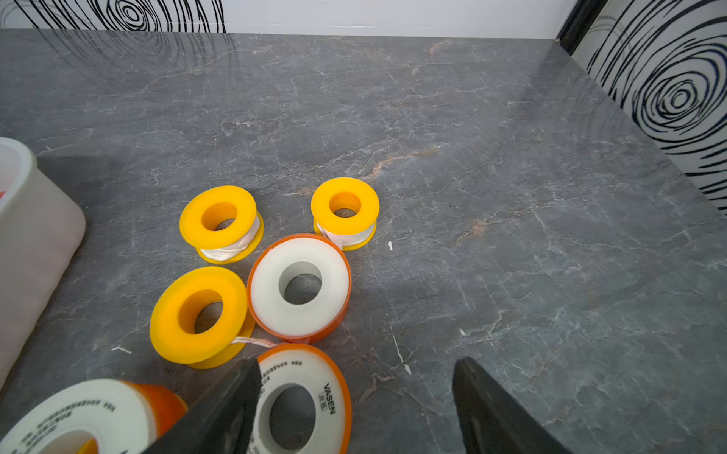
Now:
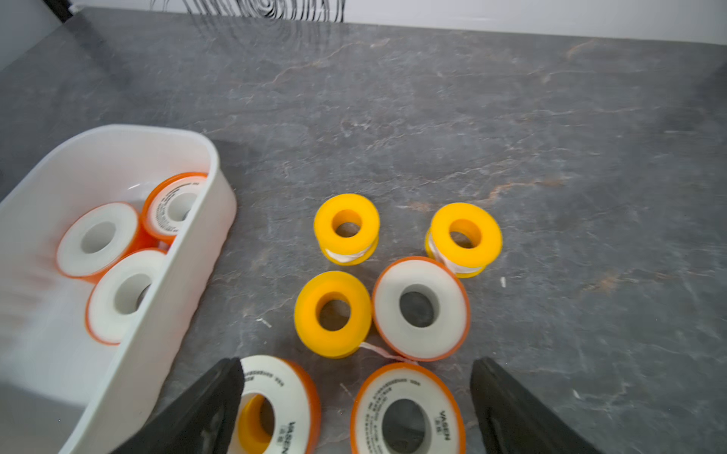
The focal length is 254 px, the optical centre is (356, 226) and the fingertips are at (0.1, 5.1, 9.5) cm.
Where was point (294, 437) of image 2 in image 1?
out of view
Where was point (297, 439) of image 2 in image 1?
out of view
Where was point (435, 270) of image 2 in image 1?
[316, 244]
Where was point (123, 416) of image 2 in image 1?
out of view
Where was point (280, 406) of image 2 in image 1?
[108, 437]
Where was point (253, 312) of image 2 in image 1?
[107, 341]
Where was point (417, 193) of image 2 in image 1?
[303, 179]
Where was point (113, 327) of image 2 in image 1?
out of view
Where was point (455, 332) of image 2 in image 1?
[338, 299]
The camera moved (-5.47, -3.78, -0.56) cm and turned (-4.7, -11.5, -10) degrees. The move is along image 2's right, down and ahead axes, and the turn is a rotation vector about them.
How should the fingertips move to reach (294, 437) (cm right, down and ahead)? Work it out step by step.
Same point in image 1: out of view, so can't triangulate
Depth ≈ 14.0 cm
Right of the camera ≈ -3.4 cm
Down from the camera ≈ 10.9 cm
From the fingertips = (right, down, depth) - fingertips = (-3.4, 10.9, 14.0) - (0.1, 5.1, 9.5) = (-3.5, 5.8, 4.5) cm
If I closed now, would that point be between the fingertips? no
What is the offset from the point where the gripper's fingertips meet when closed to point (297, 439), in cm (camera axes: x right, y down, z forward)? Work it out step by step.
Same point in image 1: out of view, so can't triangulate
Depth ≈ 13.9 cm
Right of the camera ≈ -3.2 cm
Down from the camera ≈ 10.9 cm
From the fingertips = (right, down, depth) - fingertips = (-3.2, 10.9, 13.9) - (0.1, 5.1, 9.5) = (-3.3, 5.8, 4.4) cm
If I closed now, would that point be between the fingertips? no
